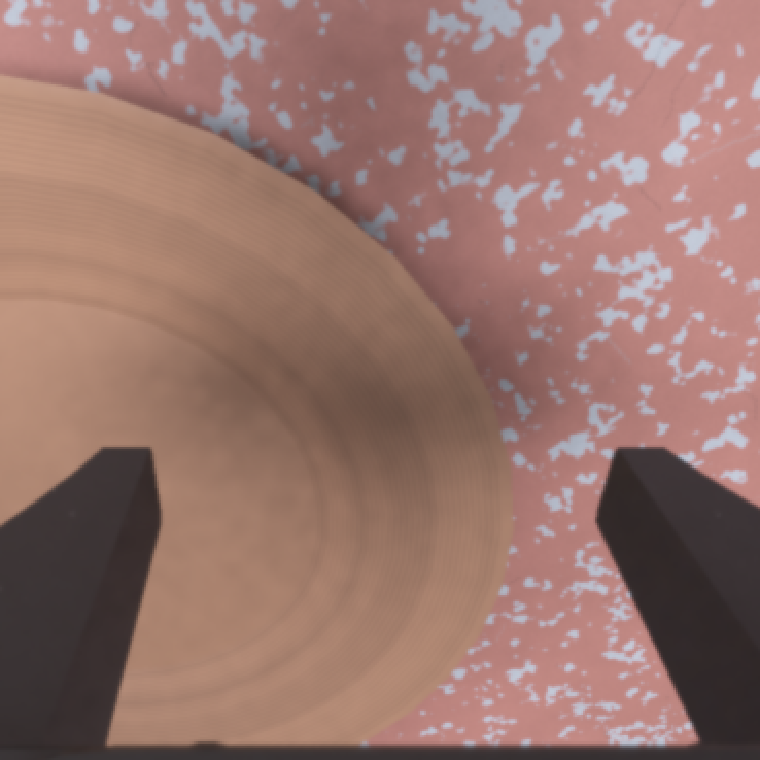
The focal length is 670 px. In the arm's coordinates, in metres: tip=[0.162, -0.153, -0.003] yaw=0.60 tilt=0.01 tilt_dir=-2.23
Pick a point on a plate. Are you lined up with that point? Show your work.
Plate: pixel (29, 332)
Going straight down, the gripper lands at: (360, 302)
Gap right in the image ≈ -0.080 m
Gap up in the image ≈ -0.014 m
Image right, in the arm's axes = (cos(yaw), sin(yaw)) = (cos(0.60), sin(0.60)) = (0.825, 0.565)
Image up, in the arm's axes = (-sin(yaw), cos(yaw)) = (-0.565, 0.825)
Move = gap right × image right + gap up × image up = -0.080 × (0.825, 0.565) + (-0.014) × (-0.565, 0.825) = (-0.058, -0.057) m
New position = tip + move = (0.162, -0.153) + (-0.058, -0.057) = (0.104, -0.210) m
Length of the move = √((-0.058)² + (-0.057)²) = 0.081 m
Lined up (within 0.02 m)? 0.081 ≥ 0.02, so no
